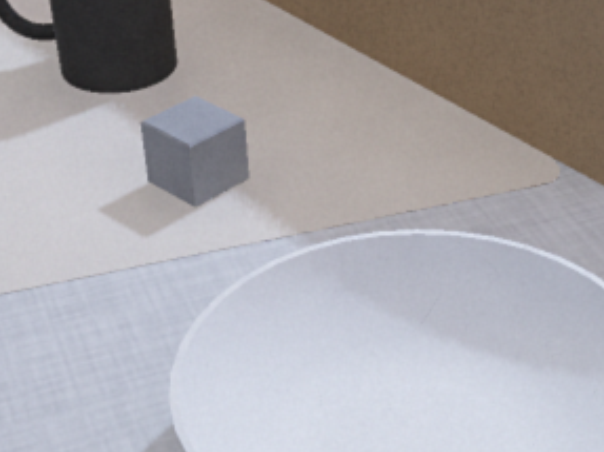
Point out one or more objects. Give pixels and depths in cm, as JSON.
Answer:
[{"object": "block", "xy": [194, 150], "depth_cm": 67.6}]

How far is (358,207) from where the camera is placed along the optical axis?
68.8 centimetres

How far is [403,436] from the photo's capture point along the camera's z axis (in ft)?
1.785

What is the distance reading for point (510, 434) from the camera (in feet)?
1.778

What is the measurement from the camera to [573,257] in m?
0.646

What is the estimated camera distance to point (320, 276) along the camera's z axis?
0.587 meters
